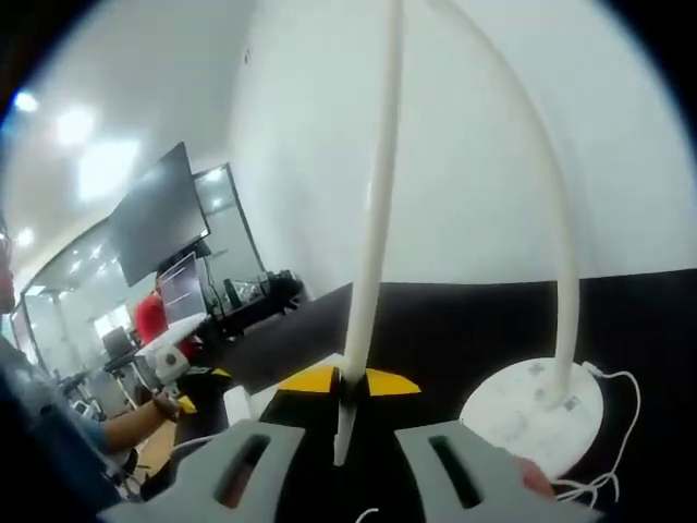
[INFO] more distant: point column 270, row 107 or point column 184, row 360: point column 270, row 107
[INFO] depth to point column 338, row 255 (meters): 1.007
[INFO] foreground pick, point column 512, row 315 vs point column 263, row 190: point column 512, row 315
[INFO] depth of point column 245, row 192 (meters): 2.086
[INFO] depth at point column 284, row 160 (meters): 1.084
